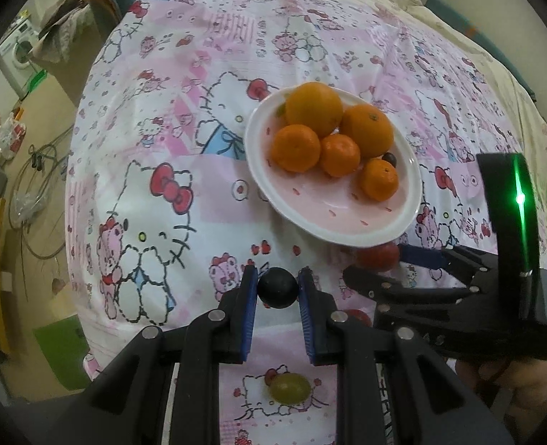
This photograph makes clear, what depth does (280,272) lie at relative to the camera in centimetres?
11.6

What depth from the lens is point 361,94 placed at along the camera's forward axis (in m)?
0.26

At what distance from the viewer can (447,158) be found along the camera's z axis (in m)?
0.23

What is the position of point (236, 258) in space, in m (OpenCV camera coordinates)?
(-0.030, 0.029, 0.175)

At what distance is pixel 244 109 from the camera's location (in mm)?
220

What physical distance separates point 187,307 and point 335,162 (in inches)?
6.99

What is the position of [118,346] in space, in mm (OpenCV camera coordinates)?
(-127, 102, 126)

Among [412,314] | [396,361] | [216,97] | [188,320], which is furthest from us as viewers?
[216,97]

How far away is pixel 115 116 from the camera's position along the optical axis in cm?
19.2

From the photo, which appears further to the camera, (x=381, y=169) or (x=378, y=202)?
(x=378, y=202)

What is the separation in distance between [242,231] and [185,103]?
0.14 metres

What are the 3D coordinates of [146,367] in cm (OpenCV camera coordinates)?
(-3.9, 4.5, 4.9)

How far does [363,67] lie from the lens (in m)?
0.27

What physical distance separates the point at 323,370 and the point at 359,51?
0.47 metres

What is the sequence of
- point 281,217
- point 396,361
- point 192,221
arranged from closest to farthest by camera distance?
point 396,361
point 192,221
point 281,217

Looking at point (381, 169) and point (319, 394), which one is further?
point (381, 169)

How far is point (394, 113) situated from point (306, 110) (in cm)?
16.6

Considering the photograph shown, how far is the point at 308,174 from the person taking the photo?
21.5cm

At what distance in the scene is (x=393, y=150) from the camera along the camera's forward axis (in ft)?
0.76

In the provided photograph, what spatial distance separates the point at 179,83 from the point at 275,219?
189 mm

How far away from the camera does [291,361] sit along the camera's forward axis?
0.16m

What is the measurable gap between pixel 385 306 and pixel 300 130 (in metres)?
0.15

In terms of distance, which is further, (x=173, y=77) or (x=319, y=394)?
(x=173, y=77)
